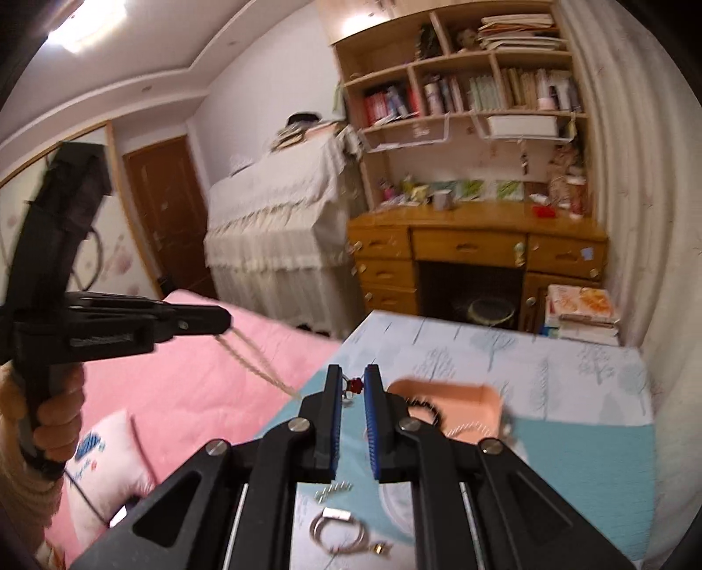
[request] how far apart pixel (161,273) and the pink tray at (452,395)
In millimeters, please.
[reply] 3310 mm
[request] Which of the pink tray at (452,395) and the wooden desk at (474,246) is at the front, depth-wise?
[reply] the pink tray
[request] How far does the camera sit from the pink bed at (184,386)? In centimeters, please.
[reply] 76.3 cm
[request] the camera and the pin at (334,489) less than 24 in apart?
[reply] yes
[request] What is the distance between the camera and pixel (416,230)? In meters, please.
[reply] 1.091 m
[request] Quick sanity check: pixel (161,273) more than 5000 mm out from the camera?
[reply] no
